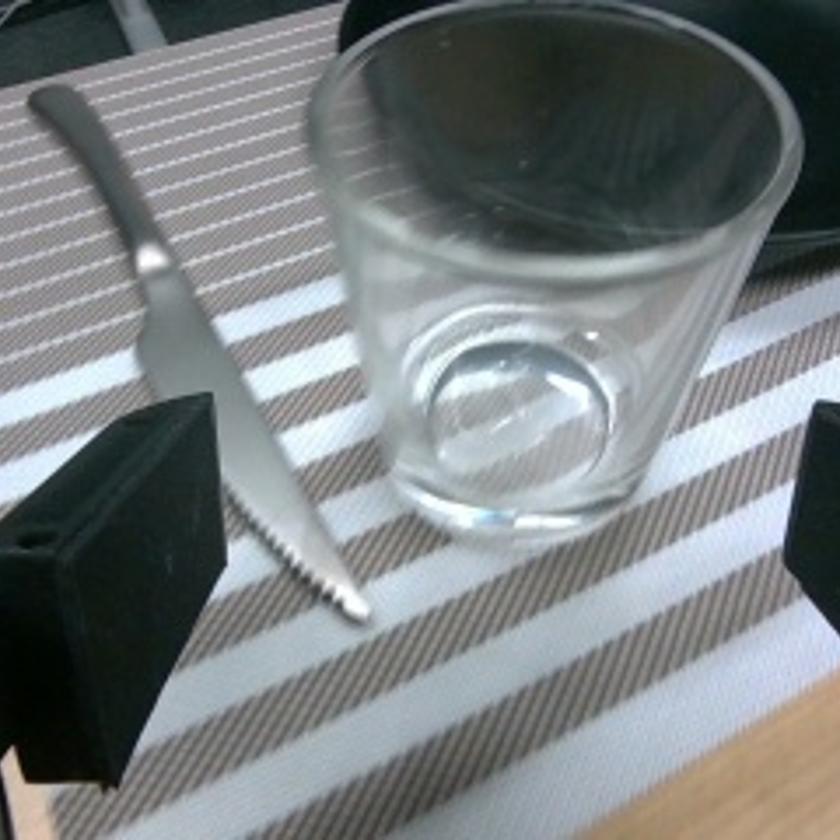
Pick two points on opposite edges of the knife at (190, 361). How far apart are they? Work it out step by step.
Real size ≈ 2.0 cm
Endpoints: (151, 384), (221, 344)
Size in the image = sqrt((221 - 151)^2 + (384 - 344)^2) = 81 px
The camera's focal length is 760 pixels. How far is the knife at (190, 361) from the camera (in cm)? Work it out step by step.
Distance = focal length * real size / size in the image = 760 * 2.0 / 81 = 18.8 cm
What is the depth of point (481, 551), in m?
0.165
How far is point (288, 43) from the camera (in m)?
0.293
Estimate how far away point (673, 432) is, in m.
0.182
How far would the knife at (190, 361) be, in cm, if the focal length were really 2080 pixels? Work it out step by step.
Distance = focal length * real size / size in the image = 2080 * 2.0 / 81 = 51.4 cm
